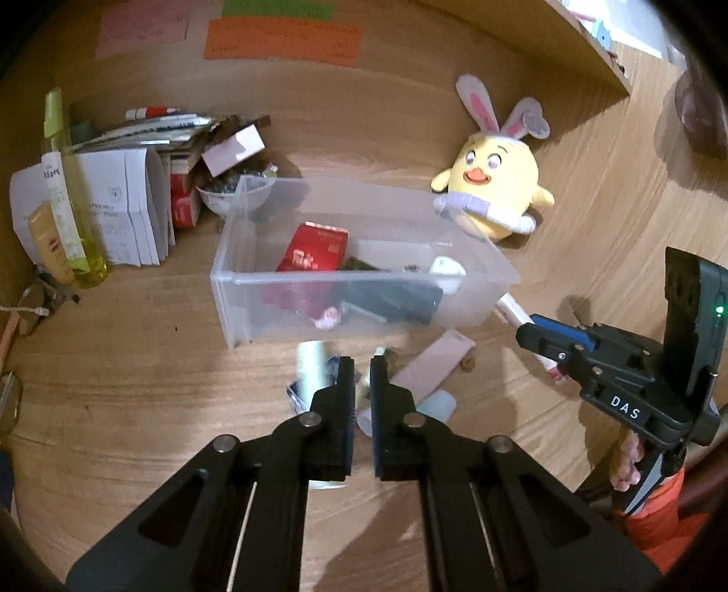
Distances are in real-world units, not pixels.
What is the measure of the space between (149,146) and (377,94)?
31.5cm

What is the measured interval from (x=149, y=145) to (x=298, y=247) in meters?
0.188

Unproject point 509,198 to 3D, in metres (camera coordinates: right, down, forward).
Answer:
(0.213, -0.139, 0.352)

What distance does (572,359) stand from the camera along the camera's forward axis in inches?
5.47

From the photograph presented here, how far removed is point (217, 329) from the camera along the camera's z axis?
216mm

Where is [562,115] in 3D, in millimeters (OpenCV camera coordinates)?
(331, -296, 303)

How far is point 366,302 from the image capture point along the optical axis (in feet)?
0.691

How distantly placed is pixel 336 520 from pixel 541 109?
1.978 ft

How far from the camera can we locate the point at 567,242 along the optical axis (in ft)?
1.170

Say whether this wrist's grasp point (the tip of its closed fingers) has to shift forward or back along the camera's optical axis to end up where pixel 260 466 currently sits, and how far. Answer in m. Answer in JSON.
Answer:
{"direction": "back", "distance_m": 0.069}

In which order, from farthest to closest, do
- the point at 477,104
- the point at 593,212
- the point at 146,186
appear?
the point at 477,104 → the point at 593,212 → the point at 146,186

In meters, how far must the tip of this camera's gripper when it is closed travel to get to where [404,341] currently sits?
0.127

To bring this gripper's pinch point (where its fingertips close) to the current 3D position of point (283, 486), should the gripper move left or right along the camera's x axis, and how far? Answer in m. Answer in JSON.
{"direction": "left", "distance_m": 0.018}

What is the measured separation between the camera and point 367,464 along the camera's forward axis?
0.542 ft

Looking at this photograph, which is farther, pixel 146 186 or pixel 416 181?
pixel 416 181

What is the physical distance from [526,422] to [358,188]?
0.301m

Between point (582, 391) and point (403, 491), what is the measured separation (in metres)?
0.132

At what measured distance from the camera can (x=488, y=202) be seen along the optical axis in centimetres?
35.0

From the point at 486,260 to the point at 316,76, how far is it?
0.326 metres

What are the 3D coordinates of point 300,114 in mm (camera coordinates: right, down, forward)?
(-88, -253, 327)

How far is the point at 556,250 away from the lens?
37.9 centimetres

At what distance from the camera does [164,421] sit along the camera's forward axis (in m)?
0.147

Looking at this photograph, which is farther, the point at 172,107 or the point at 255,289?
the point at 172,107

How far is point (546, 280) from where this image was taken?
1.311 ft

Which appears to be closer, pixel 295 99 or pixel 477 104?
pixel 295 99

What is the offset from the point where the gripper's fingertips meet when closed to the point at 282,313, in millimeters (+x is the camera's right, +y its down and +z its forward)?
(-58, -21, 65)

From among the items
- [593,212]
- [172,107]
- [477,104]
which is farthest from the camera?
[477,104]
